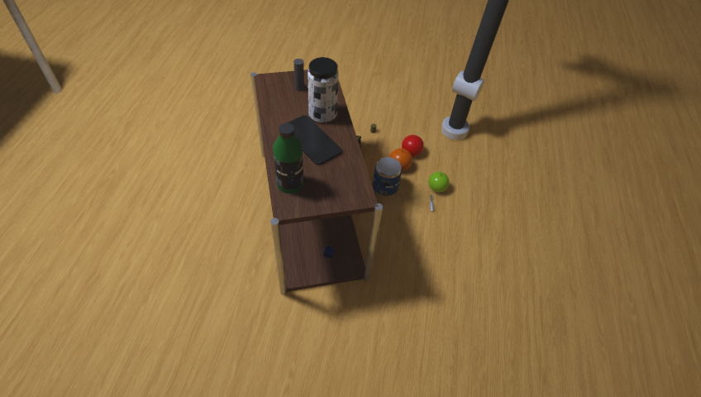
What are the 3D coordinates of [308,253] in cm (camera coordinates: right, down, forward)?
(-11.5, 15.1, 128.5)

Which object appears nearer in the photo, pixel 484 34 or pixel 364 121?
pixel 484 34

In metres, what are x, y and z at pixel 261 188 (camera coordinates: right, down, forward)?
(-0.273, -0.029, 1.437)

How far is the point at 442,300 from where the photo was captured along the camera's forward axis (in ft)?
4.052

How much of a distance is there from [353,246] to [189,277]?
1.460ft

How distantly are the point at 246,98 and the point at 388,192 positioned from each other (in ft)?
2.164

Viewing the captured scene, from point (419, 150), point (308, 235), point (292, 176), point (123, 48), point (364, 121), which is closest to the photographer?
point (292, 176)

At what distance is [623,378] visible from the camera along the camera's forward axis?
1.132 meters

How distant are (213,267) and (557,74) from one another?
4.976ft

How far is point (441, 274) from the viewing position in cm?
128.4

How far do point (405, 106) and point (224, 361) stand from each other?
1.069 m

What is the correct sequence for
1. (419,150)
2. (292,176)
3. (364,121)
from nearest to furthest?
(292,176), (419,150), (364,121)

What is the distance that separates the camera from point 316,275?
124.5cm

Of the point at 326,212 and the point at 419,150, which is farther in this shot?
the point at 419,150

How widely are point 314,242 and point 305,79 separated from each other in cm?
44.8

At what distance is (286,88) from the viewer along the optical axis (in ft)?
4.079

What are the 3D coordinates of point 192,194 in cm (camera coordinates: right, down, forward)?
(-47.7, -1.1, 141.0)

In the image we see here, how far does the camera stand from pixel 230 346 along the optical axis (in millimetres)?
1129

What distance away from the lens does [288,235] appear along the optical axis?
1.318 meters

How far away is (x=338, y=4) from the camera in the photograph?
6.984 ft

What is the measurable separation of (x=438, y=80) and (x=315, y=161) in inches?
36.74

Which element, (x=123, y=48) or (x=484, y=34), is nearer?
(x=484, y=34)

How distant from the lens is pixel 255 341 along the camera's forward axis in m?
1.140
